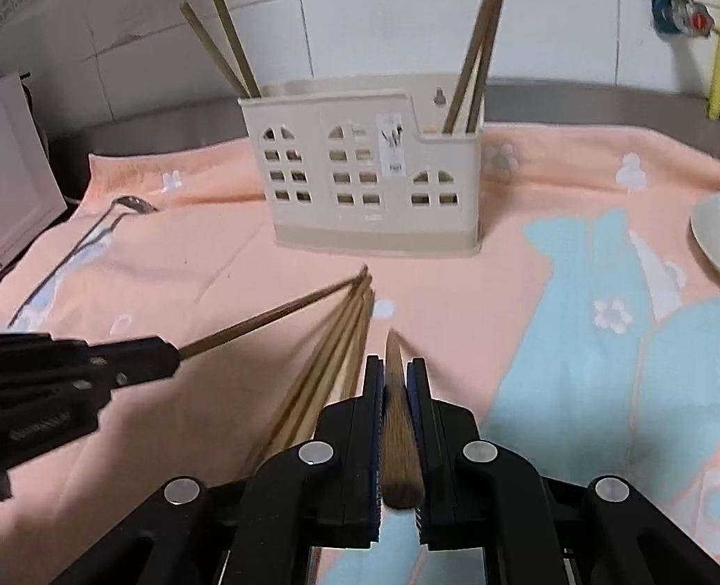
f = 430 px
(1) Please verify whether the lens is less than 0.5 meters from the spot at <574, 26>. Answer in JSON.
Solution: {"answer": true}
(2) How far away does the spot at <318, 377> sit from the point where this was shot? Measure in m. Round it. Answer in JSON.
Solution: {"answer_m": 0.28}
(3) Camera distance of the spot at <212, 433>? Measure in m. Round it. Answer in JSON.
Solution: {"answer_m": 0.25}
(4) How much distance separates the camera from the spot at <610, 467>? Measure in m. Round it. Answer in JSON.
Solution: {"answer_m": 0.19}
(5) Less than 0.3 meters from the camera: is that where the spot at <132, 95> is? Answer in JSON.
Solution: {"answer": false}
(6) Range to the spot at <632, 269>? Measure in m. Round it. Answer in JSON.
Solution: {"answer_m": 0.31}
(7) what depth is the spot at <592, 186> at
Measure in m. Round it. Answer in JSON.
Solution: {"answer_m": 0.40}
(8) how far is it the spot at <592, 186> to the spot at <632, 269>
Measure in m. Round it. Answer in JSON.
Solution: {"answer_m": 0.13}
